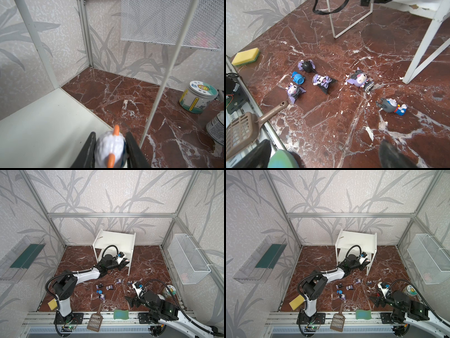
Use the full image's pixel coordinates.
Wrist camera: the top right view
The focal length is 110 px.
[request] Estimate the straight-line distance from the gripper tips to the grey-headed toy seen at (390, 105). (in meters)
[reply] 0.200 m from the fingertips.
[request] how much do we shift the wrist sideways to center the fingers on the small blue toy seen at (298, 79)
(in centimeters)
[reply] Something like 7.5 cm left.
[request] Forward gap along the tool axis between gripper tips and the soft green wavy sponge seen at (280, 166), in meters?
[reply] 0.065 m forward.
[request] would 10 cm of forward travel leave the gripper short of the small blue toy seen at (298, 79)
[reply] Yep
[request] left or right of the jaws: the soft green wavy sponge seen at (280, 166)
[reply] I'd say left.
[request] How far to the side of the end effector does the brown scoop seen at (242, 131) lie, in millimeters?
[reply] Maybe 210 mm left.
